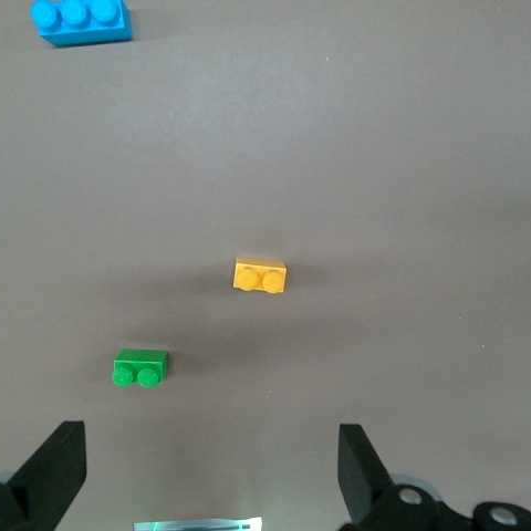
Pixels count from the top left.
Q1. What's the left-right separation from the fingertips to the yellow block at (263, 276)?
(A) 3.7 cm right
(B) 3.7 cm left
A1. (A)

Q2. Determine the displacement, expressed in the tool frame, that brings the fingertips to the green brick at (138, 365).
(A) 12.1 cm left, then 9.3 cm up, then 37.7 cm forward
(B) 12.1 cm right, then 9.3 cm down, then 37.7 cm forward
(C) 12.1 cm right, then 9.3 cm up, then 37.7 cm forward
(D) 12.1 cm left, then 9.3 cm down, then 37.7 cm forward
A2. (D)

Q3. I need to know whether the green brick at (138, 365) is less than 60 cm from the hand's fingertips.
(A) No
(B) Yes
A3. (B)

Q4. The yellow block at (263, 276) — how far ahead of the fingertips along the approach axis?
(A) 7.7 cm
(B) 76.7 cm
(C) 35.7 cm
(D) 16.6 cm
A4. (C)

